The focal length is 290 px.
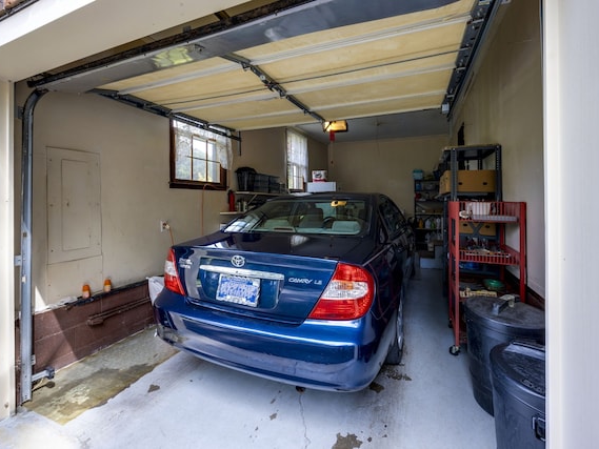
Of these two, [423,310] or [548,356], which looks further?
[423,310]

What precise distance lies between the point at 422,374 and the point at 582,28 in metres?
2.17

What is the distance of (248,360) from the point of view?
157 cm

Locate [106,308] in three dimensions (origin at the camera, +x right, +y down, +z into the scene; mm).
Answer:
(-1776, 777, 2675)

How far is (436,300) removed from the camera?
373 centimetres

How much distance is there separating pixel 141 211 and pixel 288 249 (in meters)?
2.18

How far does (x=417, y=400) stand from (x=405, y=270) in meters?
1.40

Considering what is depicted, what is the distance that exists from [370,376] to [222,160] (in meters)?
3.58

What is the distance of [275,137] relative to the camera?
20.0 ft

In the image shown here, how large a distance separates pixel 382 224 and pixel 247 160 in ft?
11.2

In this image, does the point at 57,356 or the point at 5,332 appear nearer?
the point at 5,332

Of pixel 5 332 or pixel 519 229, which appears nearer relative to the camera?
pixel 5 332

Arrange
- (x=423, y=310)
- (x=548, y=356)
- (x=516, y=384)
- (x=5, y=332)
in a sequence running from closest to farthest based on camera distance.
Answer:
(x=548, y=356)
(x=516, y=384)
(x=5, y=332)
(x=423, y=310)

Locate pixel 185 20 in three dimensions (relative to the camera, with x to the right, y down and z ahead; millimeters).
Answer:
(-508, -915, 1291)

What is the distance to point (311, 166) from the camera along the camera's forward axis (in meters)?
8.46

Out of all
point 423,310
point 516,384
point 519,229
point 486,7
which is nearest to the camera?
point 516,384

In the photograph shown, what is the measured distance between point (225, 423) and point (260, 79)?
7.87 ft

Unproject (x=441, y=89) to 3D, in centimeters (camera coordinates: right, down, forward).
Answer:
(127, -120, 253)

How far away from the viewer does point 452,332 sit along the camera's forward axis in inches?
110

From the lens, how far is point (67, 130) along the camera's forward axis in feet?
8.01

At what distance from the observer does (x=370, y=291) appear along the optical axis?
4.88ft

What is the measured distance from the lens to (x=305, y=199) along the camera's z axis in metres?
2.51

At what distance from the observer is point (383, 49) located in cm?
188
